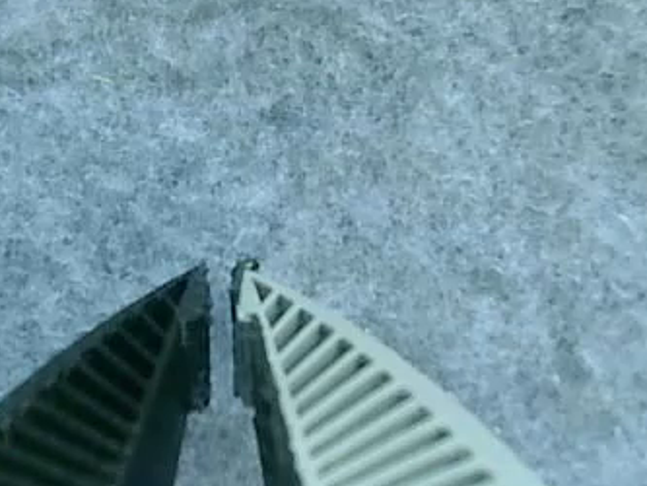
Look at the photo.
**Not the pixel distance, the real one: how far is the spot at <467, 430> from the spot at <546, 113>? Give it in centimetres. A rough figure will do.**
6

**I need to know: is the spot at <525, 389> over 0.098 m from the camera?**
yes

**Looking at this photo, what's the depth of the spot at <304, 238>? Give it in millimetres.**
135

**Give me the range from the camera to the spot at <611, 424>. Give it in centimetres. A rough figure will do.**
14

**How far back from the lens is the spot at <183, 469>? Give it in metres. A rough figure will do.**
0.13

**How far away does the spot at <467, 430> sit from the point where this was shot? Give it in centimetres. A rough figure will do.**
9

